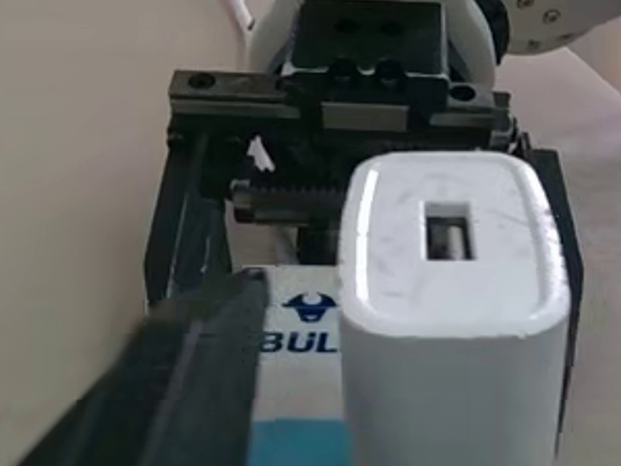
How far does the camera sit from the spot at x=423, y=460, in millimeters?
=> About 94 mm
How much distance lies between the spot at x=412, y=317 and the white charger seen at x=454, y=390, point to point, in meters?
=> About 0.010 m
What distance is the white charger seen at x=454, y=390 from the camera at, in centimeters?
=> About 8.9 cm
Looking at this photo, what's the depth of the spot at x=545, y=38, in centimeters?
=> About 27.3 cm
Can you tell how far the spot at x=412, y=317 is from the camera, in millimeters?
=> About 88 mm
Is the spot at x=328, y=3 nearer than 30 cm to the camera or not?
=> Yes
